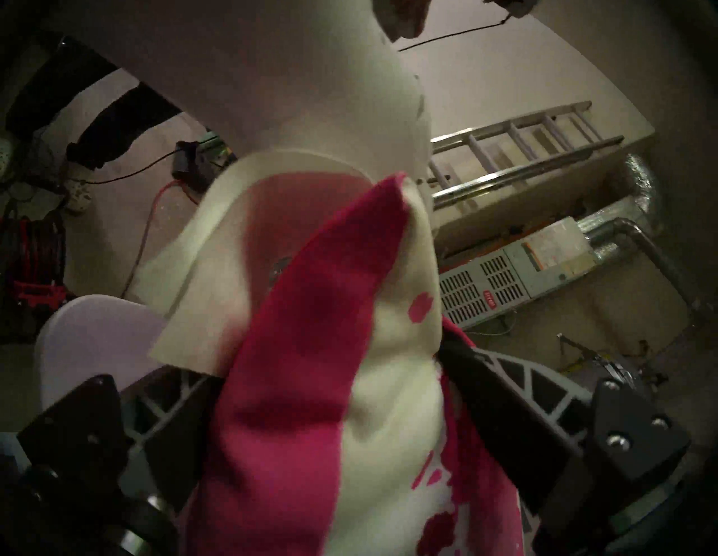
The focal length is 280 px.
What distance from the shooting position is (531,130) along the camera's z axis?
170.8 centimetres

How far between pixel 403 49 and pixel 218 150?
5.540 feet

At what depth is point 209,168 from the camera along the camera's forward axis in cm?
164.4

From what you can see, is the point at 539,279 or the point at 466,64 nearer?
the point at 539,279

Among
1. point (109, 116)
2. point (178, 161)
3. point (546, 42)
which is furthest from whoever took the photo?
point (546, 42)

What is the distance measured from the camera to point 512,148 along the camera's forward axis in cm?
169.3

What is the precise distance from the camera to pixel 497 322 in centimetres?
161.3

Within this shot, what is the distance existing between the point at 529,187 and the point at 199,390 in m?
2.000

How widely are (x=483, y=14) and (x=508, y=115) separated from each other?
53.76 inches

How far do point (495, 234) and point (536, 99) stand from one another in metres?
1.047

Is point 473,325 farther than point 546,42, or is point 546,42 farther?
point 546,42

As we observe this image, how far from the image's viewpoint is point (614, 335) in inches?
71.53

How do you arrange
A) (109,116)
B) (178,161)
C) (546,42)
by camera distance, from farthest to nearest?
(546,42)
(178,161)
(109,116)

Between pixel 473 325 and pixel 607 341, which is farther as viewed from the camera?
pixel 607 341

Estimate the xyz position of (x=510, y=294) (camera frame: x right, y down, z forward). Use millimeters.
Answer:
(896, 135, 1514)

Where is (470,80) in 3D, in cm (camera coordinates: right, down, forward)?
(84.8, -140.7, 181.8)

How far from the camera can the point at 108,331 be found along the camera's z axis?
15.1cm

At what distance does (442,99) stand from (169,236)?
195.1 cm

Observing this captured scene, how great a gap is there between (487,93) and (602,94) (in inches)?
38.11

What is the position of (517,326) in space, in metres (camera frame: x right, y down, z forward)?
(1.278, 0.436, 2.048)

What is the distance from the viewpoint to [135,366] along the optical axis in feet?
0.533

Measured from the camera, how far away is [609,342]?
1816 millimetres

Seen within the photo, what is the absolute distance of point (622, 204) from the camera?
1.601 metres
